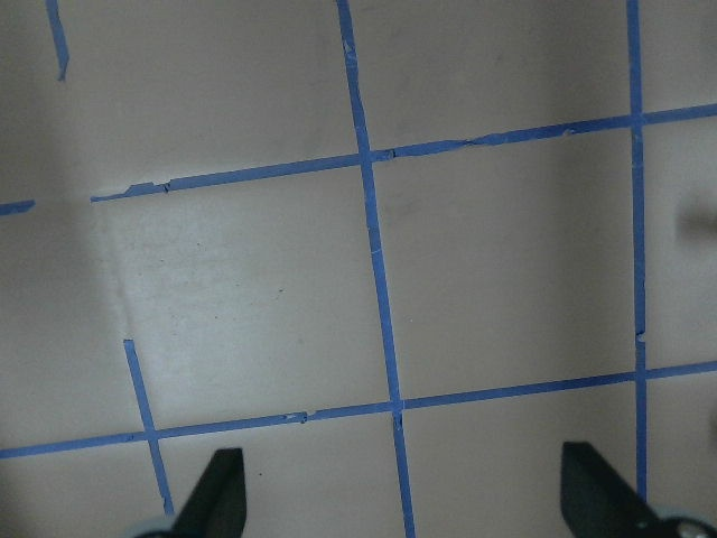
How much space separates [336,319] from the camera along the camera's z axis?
497 millimetres

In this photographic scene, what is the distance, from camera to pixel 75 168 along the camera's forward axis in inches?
18.42

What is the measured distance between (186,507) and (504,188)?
41.2 cm

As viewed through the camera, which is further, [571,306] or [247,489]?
[247,489]

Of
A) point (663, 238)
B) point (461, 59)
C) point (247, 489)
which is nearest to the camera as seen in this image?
point (461, 59)

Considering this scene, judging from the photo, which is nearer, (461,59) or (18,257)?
(461,59)

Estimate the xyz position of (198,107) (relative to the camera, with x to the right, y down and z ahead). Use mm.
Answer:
(-142, -142, 456)

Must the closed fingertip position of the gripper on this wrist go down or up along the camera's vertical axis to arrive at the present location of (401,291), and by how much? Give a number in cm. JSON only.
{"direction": "up", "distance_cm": 3.6}

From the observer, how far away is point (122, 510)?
21.41 inches

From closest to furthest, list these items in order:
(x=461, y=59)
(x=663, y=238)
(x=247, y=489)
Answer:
(x=461, y=59) < (x=663, y=238) < (x=247, y=489)

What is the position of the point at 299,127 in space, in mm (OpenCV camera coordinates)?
(-54, -125, 459)

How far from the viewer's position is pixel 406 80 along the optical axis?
449mm

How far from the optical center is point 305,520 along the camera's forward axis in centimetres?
54.5

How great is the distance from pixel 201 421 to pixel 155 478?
82 mm

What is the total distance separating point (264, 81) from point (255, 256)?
0.155 metres

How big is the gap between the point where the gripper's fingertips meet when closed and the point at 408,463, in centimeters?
39.7

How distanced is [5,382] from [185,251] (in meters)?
0.231

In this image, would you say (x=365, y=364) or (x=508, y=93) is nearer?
(x=508, y=93)

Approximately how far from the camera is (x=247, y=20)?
0.440 metres

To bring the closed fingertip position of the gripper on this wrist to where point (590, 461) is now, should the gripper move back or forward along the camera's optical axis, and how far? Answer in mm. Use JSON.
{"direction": "back", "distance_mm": 29}

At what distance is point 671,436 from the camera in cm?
52.1

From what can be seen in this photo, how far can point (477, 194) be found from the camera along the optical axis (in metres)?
0.471

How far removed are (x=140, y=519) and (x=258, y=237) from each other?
0.330m

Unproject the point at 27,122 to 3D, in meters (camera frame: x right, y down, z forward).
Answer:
(-0.295, -0.130, 0.459)

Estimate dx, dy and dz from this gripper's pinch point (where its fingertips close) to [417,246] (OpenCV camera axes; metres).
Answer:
(0.040, -0.079, 0.321)

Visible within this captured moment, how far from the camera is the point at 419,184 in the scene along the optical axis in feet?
1.538

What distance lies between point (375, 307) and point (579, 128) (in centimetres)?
24.2
